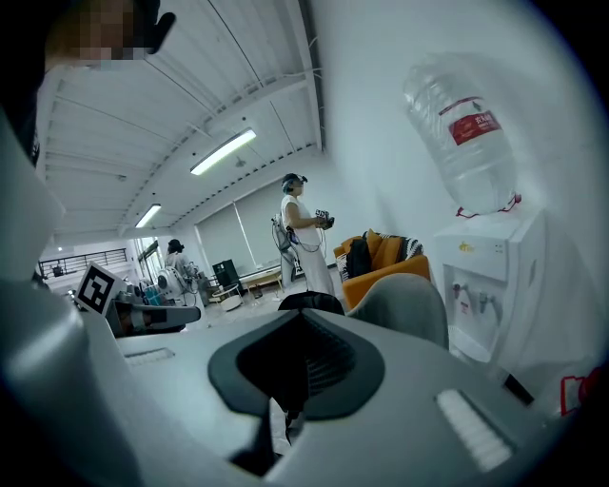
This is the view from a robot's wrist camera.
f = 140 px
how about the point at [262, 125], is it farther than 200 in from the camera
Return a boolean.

False

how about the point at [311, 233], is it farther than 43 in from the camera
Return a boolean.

True

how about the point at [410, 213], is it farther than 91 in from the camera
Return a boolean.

False

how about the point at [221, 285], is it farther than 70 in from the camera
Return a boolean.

True

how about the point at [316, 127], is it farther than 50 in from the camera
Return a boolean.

True

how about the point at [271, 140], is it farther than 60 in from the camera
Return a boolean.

True

